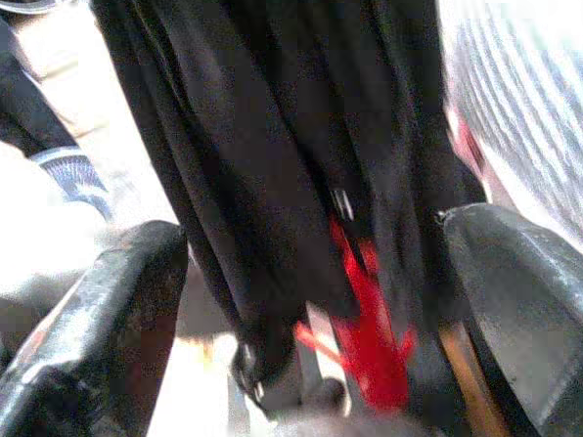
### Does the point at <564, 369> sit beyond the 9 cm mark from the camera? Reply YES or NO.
NO

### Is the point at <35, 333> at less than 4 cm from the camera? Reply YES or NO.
NO

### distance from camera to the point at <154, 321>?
Roughly 7.4 cm

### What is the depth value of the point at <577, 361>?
Roughly 6.0 cm

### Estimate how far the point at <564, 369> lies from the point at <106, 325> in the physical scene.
Roughly 7.2 cm

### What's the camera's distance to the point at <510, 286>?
Roughly 7.4 cm

